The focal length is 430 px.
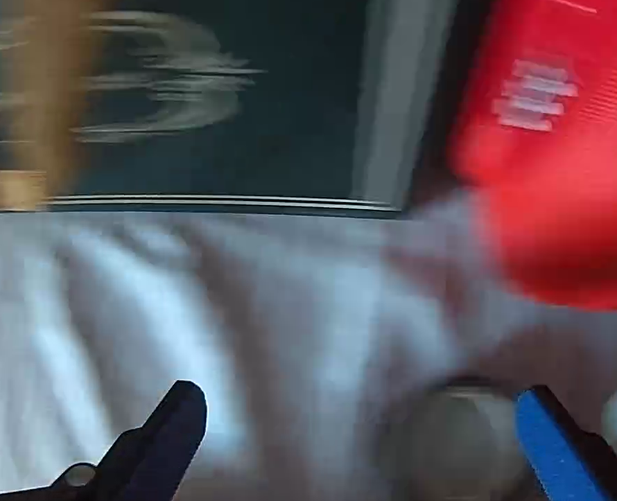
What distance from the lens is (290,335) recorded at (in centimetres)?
15.0

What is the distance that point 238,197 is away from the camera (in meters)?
0.156

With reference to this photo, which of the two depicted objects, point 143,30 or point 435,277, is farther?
point 435,277

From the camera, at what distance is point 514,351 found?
0.462 feet

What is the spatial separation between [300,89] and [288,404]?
0.101 metres

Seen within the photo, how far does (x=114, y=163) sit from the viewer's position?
0.448ft

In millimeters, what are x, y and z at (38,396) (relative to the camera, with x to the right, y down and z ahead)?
(-117, 59, 147)

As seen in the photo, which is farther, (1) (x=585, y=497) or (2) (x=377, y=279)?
(2) (x=377, y=279)

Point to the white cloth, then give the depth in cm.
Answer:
(10, 323), 15.8 cm

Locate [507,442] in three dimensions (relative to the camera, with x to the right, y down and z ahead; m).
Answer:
(0.070, 0.069, 0.130)

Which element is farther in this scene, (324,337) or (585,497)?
(324,337)

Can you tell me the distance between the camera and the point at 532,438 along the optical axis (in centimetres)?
9.0

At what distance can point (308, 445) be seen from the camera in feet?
0.445

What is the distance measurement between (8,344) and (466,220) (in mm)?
206

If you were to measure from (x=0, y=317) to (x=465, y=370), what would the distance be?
20.3 cm

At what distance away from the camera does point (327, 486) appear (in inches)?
5.12

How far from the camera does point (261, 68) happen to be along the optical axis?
0.313ft

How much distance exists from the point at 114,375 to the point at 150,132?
9.2 cm
